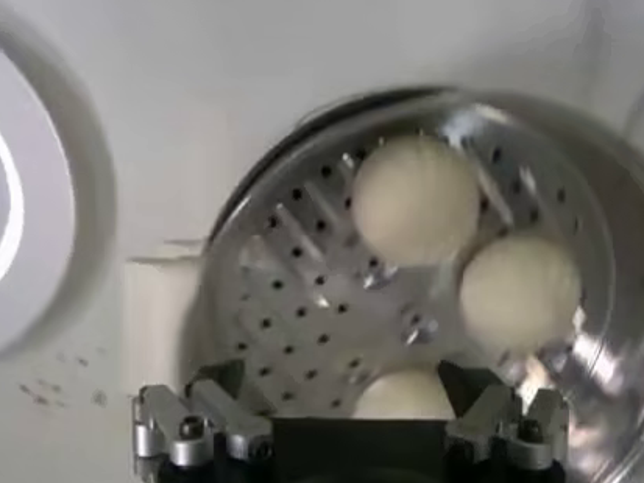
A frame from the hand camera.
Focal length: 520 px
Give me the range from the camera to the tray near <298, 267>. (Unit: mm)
~333 millimeters.

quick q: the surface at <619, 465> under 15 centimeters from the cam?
No.

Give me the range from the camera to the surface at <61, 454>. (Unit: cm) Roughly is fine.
~52 centimeters.

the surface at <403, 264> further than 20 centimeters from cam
Yes.

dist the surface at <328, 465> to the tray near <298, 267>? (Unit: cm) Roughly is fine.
~19 centimeters.

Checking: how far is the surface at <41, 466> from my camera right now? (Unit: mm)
~520 millimeters.

